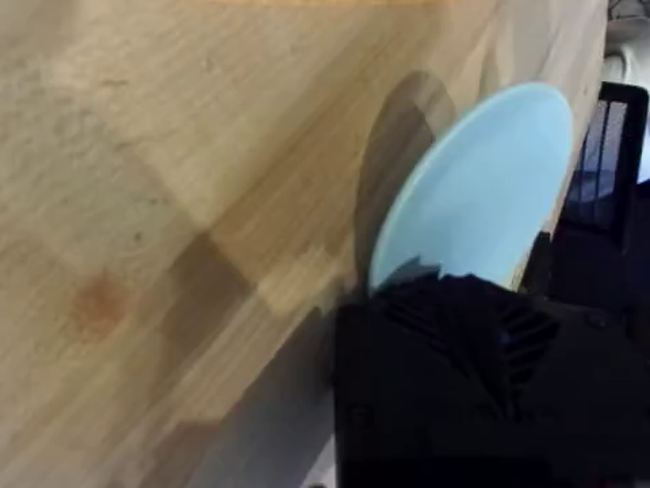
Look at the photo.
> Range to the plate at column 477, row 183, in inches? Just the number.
7.3
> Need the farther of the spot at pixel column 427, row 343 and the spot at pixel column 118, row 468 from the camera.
spot at pixel column 427, row 343
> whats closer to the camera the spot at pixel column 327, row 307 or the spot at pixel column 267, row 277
spot at pixel column 267, row 277
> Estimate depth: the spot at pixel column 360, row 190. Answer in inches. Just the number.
6.6
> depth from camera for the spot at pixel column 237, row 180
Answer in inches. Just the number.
4.6
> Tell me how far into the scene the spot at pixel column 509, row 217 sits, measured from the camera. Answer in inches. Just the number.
8.0
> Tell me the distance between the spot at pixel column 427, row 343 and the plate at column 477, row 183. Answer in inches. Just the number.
2.7
